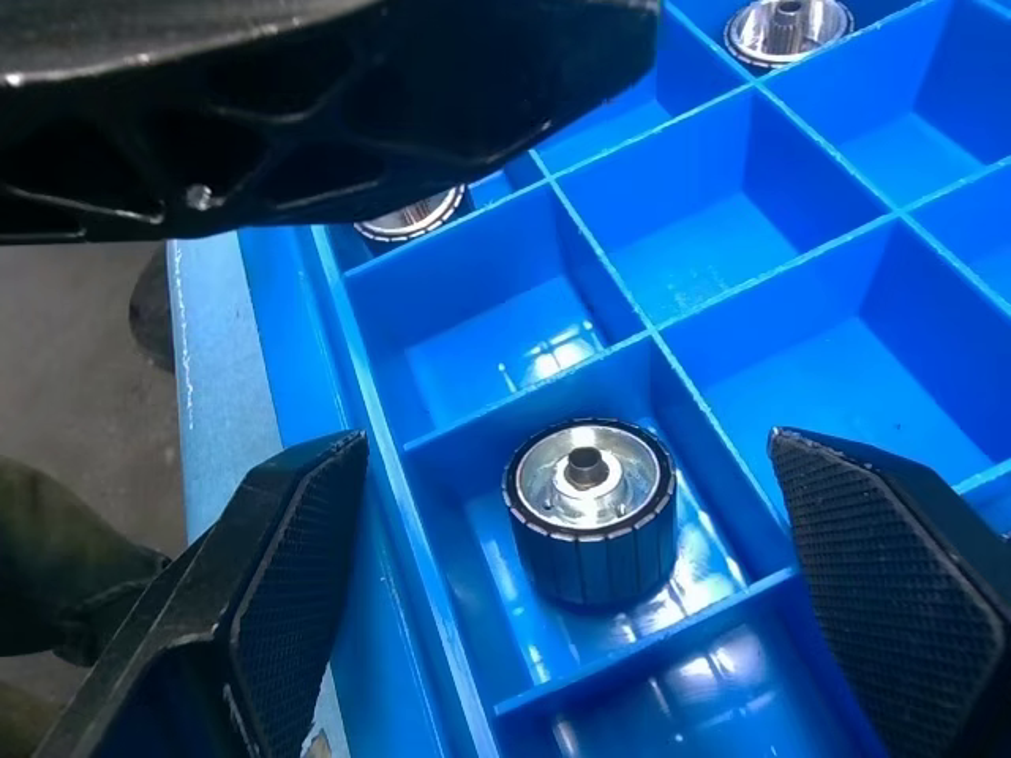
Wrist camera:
Question: With the gripper opened to 0.01 m, will the shiny ribbed metal roller at [591, 485] fit between the fingers? (yes/no)
Answer: no

